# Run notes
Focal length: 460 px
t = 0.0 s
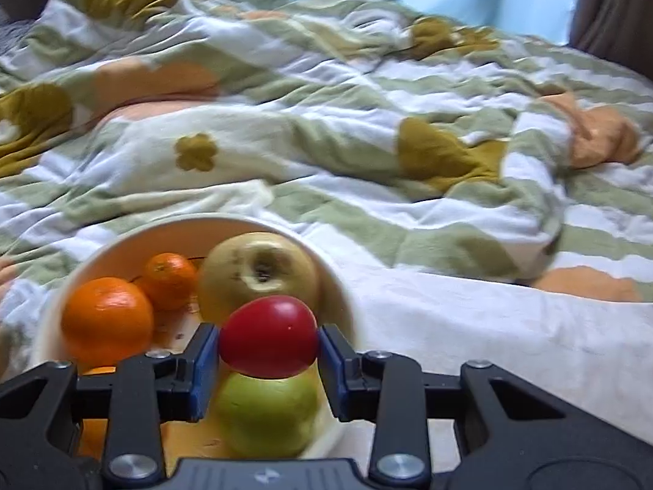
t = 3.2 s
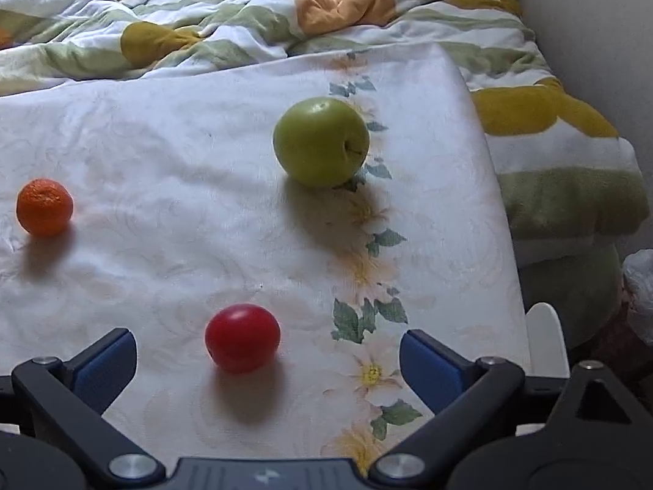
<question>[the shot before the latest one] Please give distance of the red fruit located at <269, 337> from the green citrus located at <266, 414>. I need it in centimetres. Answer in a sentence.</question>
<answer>A string stretched from the red fruit located at <269, 337> to the green citrus located at <266, 414> would measure 8.7 cm.</answer>
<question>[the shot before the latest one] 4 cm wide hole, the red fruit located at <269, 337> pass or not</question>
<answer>yes</answer>
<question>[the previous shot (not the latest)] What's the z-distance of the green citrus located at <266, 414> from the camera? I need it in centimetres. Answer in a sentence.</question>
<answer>The estimated depth of the green citrus located at <266, 414> from the camera is 19.8 cm.</answer>
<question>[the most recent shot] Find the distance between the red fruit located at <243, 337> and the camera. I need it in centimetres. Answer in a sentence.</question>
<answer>In camera coordinates, the red fruit located at <243, 337> has a depth of 18.8 cm.</answer>
